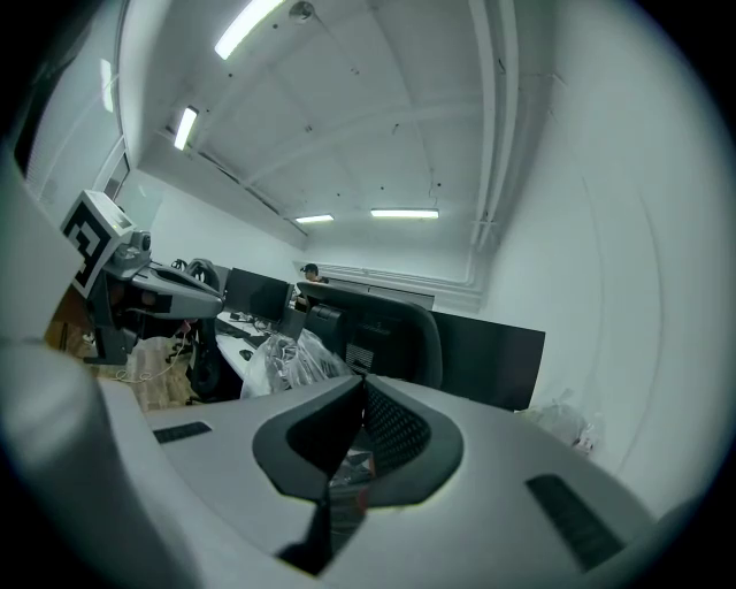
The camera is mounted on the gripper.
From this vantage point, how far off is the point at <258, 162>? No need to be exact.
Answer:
roughly 2.64 meters
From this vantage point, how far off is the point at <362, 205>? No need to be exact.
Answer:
roughly 3.59 meters
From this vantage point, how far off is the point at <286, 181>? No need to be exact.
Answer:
roughly 3.15 meters
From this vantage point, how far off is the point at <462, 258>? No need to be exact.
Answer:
roughly 3.16 meters
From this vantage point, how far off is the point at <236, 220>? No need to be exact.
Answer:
roughly 3.33 meters
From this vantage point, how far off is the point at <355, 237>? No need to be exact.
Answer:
roughly 4.30 meters
